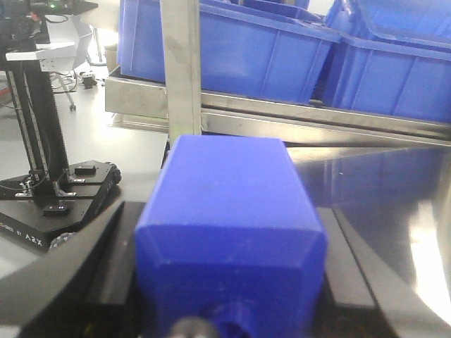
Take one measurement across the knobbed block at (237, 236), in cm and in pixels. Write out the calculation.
Actual span ≈ 3.9 cm
Opposite edges: (135, 233), (325, 240)
Span in the image = √((325 - 135)² + (240 - 233)²) = 190 px
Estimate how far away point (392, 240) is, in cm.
45.2
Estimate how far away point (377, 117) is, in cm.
74.1
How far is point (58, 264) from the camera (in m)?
0.07
